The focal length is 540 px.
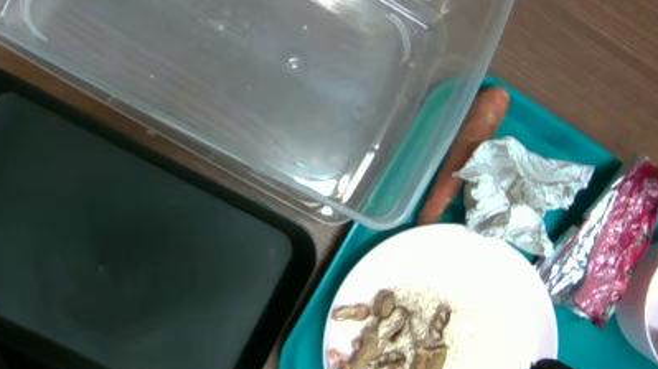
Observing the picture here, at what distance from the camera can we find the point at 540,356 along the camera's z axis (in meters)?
0.439

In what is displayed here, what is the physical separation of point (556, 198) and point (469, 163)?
0.071m

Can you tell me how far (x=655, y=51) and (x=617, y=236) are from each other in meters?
0.174

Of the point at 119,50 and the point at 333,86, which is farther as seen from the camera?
the point at 333,86

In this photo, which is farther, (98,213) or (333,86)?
(333,86)

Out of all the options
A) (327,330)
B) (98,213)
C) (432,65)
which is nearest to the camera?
(98,213)

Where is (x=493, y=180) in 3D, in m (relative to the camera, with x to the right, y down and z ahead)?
(0.117, -0.003, 0.400)

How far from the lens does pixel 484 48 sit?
0.336 metres

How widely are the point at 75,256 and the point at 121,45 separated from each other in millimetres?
158

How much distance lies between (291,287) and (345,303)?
44 mm

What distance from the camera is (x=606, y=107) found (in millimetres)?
476

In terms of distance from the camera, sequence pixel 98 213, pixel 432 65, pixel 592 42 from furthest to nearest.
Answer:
pixel 592 42 > pixel 432 65 > pixel 98 213

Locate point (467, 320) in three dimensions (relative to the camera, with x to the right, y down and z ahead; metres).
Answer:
(0.106, 0.106, 0.430)

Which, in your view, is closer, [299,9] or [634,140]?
[299,9]

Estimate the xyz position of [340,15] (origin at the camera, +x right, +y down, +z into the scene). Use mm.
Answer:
(8, -130, 418)

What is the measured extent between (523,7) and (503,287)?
0.229 metres

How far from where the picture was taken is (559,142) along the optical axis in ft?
1.499

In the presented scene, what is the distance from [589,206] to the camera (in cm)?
45.9

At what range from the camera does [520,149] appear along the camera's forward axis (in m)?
0.405

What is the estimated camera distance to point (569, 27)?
470mm

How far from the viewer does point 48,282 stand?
0.365 metres

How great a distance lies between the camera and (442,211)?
1.400ft
